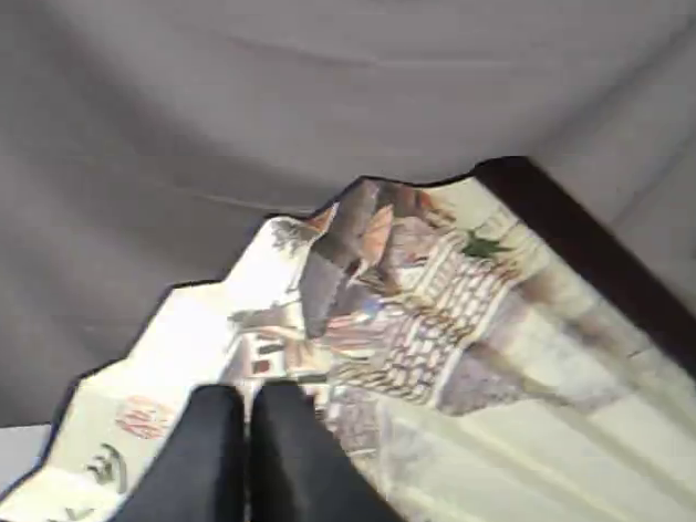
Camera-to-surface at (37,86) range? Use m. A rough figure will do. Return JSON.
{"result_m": 1.3}
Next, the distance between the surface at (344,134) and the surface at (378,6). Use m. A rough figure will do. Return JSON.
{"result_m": 0.2}
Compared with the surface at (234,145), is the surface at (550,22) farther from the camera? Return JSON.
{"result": true}
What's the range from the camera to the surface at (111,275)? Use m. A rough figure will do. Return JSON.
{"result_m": 1.5}
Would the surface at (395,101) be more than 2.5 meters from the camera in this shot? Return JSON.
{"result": false}
